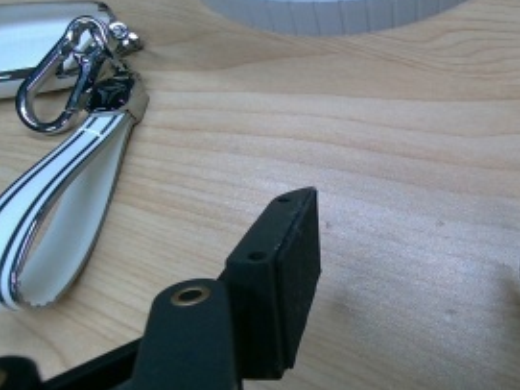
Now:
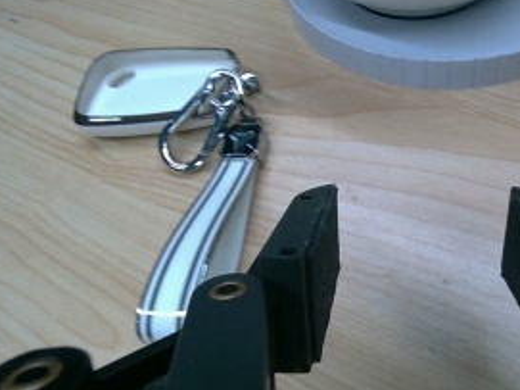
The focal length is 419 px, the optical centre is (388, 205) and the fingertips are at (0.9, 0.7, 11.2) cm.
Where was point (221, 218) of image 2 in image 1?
[65, 173]
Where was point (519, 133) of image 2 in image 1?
[416, 72]
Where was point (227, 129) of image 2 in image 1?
[95, 84]
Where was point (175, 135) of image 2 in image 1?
[37, 96]
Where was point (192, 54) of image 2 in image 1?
[60, 10]
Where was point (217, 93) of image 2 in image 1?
[79, 43]
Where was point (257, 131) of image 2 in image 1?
[130, 85]
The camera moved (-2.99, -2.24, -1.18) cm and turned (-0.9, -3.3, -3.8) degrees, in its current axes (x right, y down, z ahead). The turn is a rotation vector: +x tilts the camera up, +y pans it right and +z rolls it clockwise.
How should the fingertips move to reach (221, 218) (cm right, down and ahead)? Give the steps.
In image 1: (65, 173)
Lens distortion: small
Without the rotation = (65, 173) rotated by (0.9, 3.3, 3.8) degrees = (104, 148)
Shift in x = 104 - 221 = -117 px
Pixels from centre = 104 - 388 = -284 px
Depth = (focal length × move right - pixels from centre × move ahead) / shift = (419 × (-2.99) - (-284) × (-1.18)) / (-117) = (-1252.81 - 335.12) / (-117) = -1587.93 / (-117) = 13.6 cm
Right of the camera = (x - centre x) × depth / focal length = (221 - 388) × 13.6 / 419 = -5.4 cm
Down from the camera = (y - centre y) × depth / focal length = (218 - 205) × 13.6 / 419 = 0.4 cm
Offset = (right, down, depth) - fingertips = (-5.4, 0.4, 13.6) - (0.9, 0.7, 11.2) = (-6.3, -0.3, 2.4) cm
Is that point where the fingertips would close? no
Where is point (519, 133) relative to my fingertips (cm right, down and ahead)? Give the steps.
In image 1: (416, 72)
Lens distortion: small
Without the rotation = (416, 72) rotated by (0.9, 3.3, 3.8) degrees = (450, 67)
Shift in x = 450 - 519 = -69 px
Pixels from centre = 450 - 388 = 62 px
Depth = (focal length × move right - pixels from centre × move ahead) / shift = (419 × (-2.99) - 62 × (-1.18)) / (-69) = (-1252.81 - (-73.16)) / (-69) = -1179.65 / (-69) = 17.1 cm
Right of the camera = (x - centre x) × depth / focal length = (519 - 388) × 17.1 / 419 = 5.3 cm
Down from the camera = (y - centre y) × depth / focal length = (133 - 205) × 17.1 / 419 = -2.9 cm
Offset = (right, down, depth) - fingertips = (5.3, -2.9, 17.1) - (0.9, 0.7, 11.2) = (4.4, -3.6, 5.9) cm
Is that point where the fingertips would close? no
